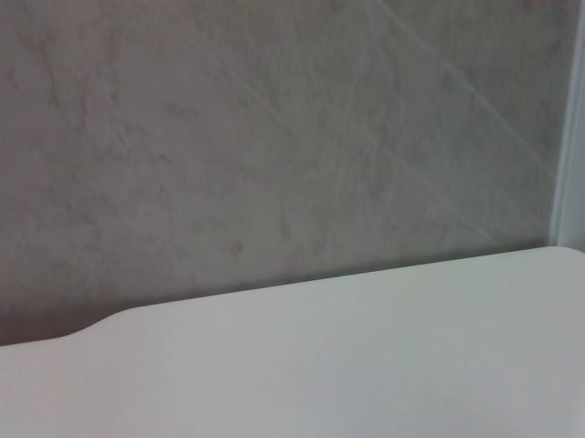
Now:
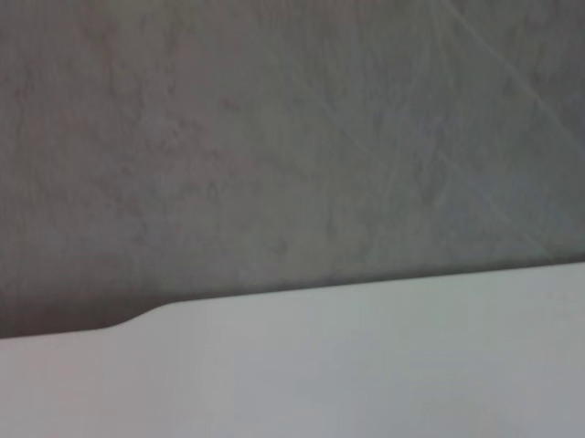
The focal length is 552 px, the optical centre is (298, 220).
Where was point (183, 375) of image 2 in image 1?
[139, 379]
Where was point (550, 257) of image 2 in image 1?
[498, 245]
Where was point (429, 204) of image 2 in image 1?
[378, 199]
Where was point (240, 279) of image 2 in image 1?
[197, 281]
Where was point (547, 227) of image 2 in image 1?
[492, 217]
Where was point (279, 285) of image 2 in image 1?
[236, 285]
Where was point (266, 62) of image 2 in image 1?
[208, 65]
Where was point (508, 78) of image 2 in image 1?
[445, 73]
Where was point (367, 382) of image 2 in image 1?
[321, 376]
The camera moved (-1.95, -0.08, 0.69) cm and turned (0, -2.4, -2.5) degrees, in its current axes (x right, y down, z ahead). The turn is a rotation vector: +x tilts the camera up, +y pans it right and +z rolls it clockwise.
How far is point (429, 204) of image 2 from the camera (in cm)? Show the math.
Same point in image 1: (378, 199)
Lens distortion: small
Corrected for the turn = (378, 199) rotated by (0, 2.4, 2.5) degrees = (403, 203)
Shift in x = 403 - 429 = -26 px
Pixels from centre = 403 - 298 = 105 px
Depth = (focal length * move right - pixels from centre * move ahead) / shift = (552 * (-1.95) - 105 * 0.69) / (-26) = (-1076.4 - 72.45) / (-26) = -1148.85 / (-26) = 44.2 cm
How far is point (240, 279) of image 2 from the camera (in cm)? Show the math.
Same point in image 1: (197, 281)
Lens distortion: small
Corrected for the turn = (197, 281) rotated by (0, 2.4, 2.5) degrees = (218, 277)
Shift in x = 218 - 240 = -22 px
Pixels from centre = 218 - 298 = -80 px
Depth = (focal length * move right - pixels from centre * move ahead) / shift = (552 * (-1.95) - (-80) * 0.69) / (-22) = (-1076.4 - (-55.2)) / (-22) = -1021.2 / (-22) = 46.4 cm
